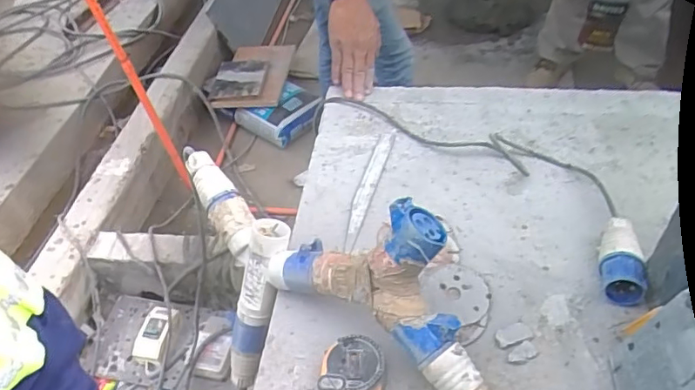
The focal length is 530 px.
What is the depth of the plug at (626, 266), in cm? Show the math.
Edge pixels: (615, 216), (627, 306)
Actual size ≈ 10.8 cm
Apparent size = √((627 − 615)² + (306 − 216)²) = 91 px
Distance from the camera = focal length × actual size / apparent size = 530 × 10.8 / 91 = 62.9 cm
